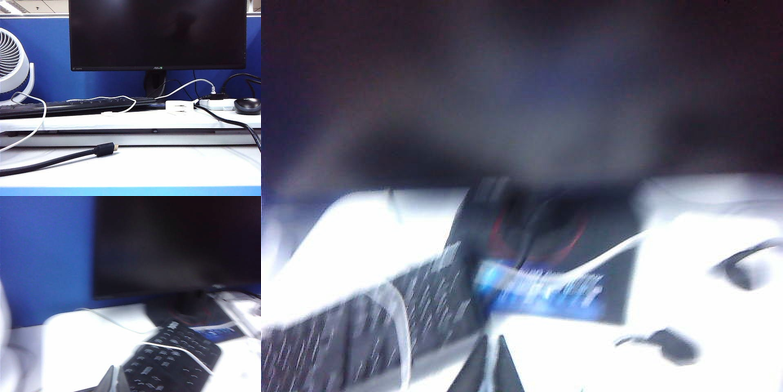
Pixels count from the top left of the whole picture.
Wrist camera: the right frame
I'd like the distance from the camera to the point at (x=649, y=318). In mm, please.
That's 373 mm.
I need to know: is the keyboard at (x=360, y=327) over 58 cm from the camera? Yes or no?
no
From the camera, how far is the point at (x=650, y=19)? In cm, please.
That's 22.5 cm.
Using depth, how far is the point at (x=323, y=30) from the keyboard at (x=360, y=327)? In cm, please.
About 31.9 cm.
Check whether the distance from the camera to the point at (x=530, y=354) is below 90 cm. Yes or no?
yes
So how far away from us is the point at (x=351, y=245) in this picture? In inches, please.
Roughly 23.8 in.
